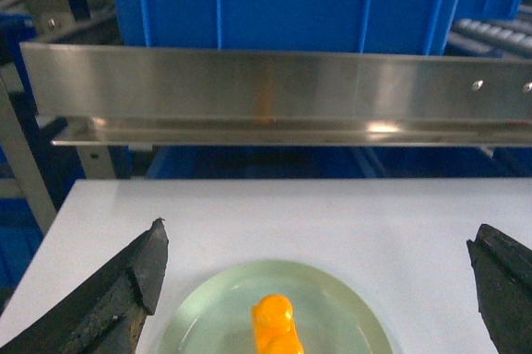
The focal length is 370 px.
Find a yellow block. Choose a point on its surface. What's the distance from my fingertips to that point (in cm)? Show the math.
Where the fingertips would meet: pixel (316, 244), depth: about 10.0 cm
Yellow block: pixel (277, 336), depth: about 25.6 cm
Forward = object depth - fingertip depth = 25.6 - 10.0 = 15.6 cm
Right of the fingertips: about -1.3 cm
Down from the fingertips: about 9.9 cm
Straight-line distance = sqrt(forward^2 + right^2 + down^2) = sqrt(15.6^2 + (-1.3)^2 + 9.9^2) = 18.5 cm
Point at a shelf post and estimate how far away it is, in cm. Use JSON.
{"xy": [22, 142], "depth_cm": 48.9}
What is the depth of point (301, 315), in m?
0.32
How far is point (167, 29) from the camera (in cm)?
34.2
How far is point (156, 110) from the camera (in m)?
0.38
